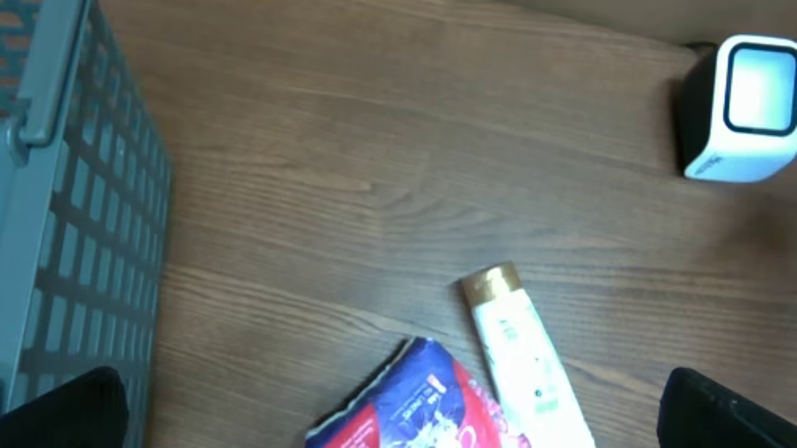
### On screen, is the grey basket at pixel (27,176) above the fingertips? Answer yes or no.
yes

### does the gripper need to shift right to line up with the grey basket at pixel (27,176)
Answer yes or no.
no

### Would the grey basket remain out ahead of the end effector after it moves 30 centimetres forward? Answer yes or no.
no

